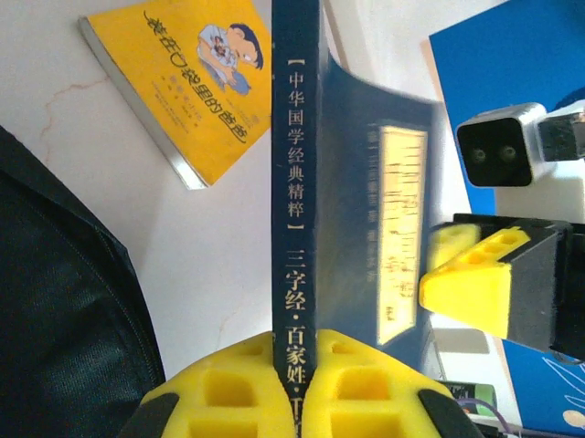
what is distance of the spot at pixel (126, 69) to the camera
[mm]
It's 257 millimeters away.

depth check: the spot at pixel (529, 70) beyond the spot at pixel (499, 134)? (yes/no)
Yes.

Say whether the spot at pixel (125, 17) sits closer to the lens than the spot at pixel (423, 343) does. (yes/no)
No.

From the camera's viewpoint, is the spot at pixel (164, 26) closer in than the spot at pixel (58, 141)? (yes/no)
No.

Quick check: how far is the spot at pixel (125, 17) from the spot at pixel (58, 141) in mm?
approx 112 millimeters

